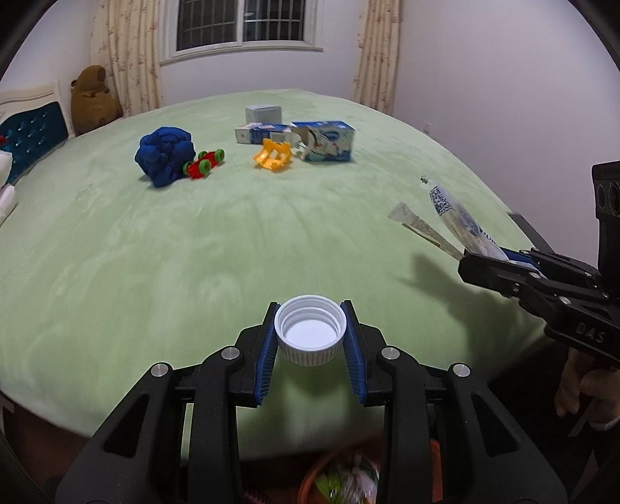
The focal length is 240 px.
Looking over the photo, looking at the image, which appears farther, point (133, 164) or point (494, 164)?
point (494, 164)

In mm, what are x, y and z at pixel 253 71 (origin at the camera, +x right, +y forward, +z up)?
(-521, 1659, 1648)

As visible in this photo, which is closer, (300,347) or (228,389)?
(228,389)

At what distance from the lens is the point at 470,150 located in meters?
1.329

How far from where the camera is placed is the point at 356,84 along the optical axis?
1880 millimetres

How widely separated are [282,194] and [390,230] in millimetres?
118

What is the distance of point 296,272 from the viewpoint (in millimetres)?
167

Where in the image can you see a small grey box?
[262,113]

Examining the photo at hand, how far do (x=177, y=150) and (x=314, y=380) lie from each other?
316 millimetres

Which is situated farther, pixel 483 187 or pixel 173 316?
pixel 483 187

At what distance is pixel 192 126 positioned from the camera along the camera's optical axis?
1.829 feet

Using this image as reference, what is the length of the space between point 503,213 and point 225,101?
1.169m

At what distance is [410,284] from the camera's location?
0.538 feet

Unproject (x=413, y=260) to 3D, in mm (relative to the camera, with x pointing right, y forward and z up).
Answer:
(83, 182, -6)

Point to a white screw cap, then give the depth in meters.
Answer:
(310,335), 0.095 meters

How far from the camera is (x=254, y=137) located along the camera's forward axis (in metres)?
0.387

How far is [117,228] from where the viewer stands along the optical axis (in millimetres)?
203

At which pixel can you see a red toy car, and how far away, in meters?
(204, 165), 0.280 meters

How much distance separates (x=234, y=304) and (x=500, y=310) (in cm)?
20.7

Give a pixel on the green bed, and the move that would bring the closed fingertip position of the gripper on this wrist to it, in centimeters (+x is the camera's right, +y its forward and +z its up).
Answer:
[193, 239], offset (-10.2, 5.9, 4.6)

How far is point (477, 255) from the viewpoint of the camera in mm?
118

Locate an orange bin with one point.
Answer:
(341,477)
